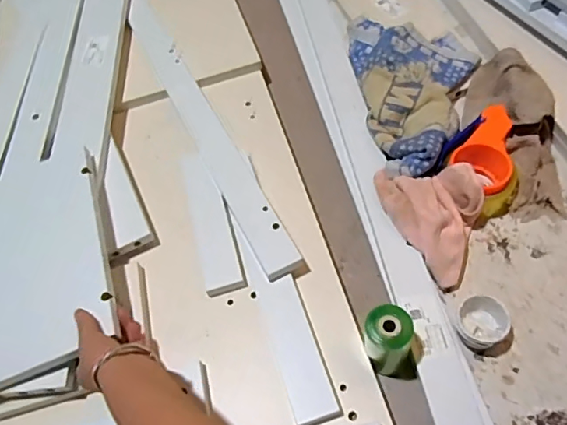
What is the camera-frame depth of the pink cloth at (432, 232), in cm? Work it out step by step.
Edges: (450, 165), (449, 290)
Physical span parallel to the image plane ≈ 16.6 cm
Span in the image = sqrt((450 - 449)^2 + (290 - 165)^2) = 125 px
Focal length ≈ 500 px
Depth = focal length * physical span / span in the image = 500 * 16.6 / 125 = 66.4 cm
